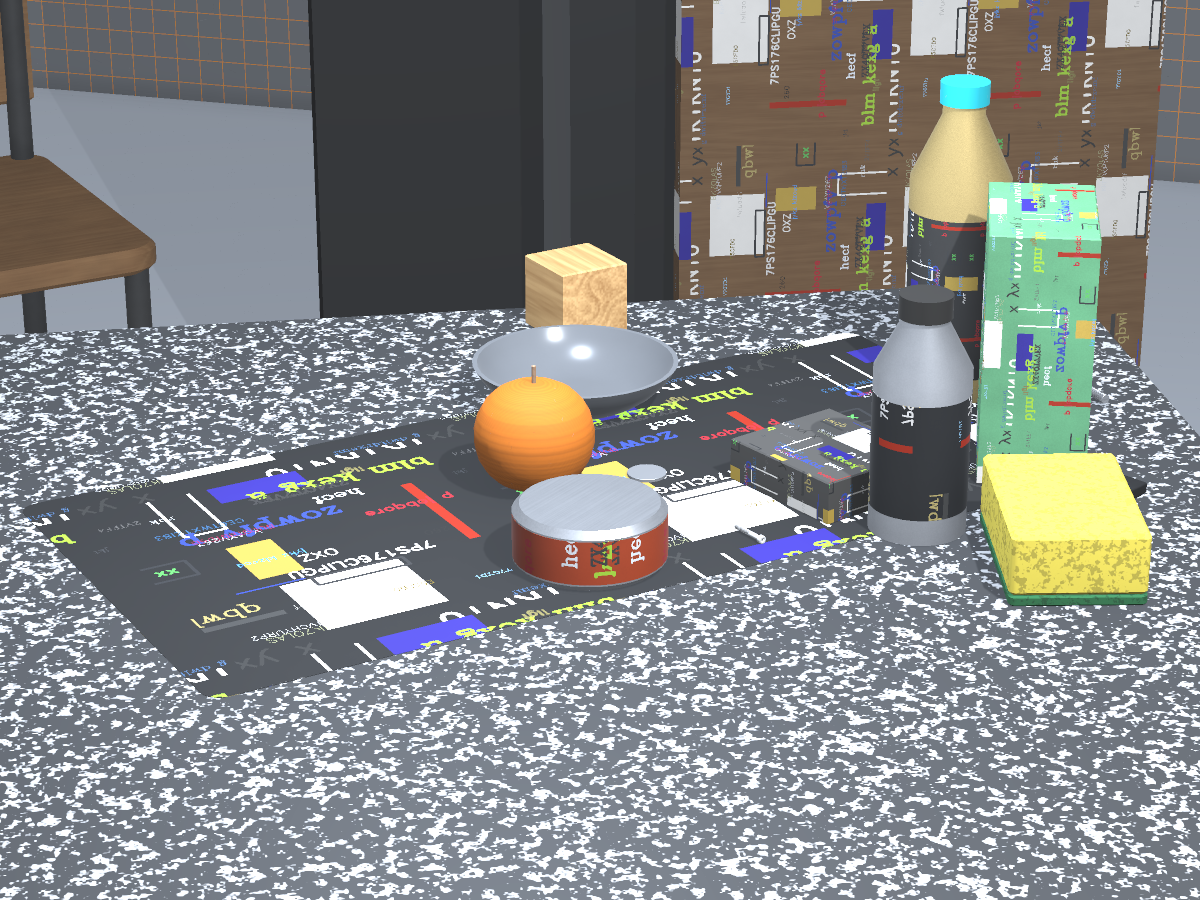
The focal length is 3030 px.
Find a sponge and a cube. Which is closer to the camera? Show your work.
Sponge: at (1064, 530), depth ≈ 158.8 cm
Cube: at (575, 288), depth ≈ 194.4 cm
Depths: 158.8 < 194.4
Closer to the camera: sponge
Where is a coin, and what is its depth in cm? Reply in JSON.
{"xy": [646, 473], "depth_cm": 175.5}
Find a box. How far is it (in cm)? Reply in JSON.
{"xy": [808, 464], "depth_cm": 170.7}
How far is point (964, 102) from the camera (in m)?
1.803
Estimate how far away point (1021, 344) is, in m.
1.710
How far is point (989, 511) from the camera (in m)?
1.660
